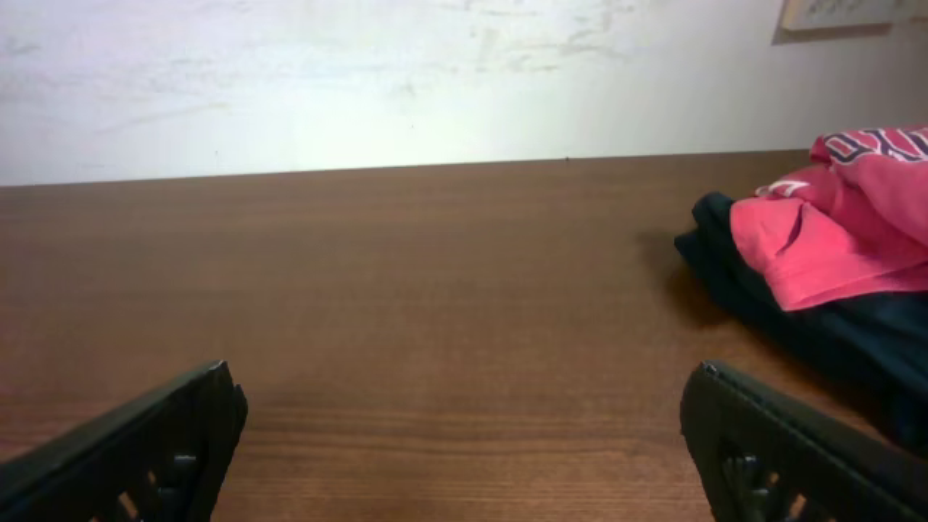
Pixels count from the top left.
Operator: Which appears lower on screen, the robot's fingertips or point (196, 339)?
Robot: The robot's fingertips are lower in the picture.
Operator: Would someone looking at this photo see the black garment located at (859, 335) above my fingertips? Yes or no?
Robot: Yes.
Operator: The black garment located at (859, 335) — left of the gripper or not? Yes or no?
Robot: No.
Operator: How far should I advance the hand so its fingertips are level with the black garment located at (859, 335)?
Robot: Around 5.9in forward.
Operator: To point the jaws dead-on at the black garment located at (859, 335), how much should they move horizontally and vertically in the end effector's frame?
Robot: Shift 8.8in right and 3.0in down.
